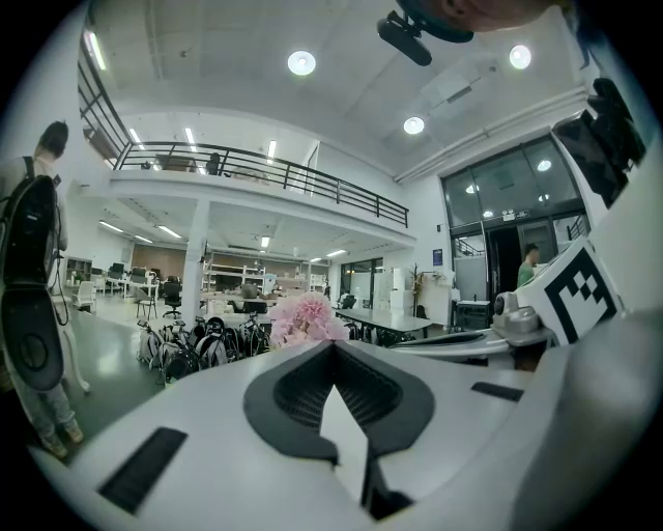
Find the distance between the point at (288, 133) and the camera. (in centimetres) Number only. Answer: 399.3
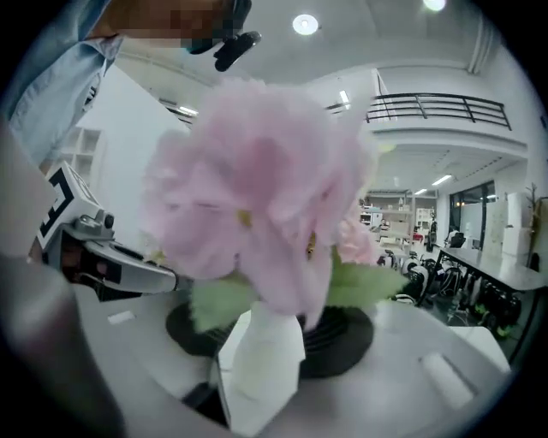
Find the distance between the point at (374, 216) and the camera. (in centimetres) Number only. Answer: 531.8
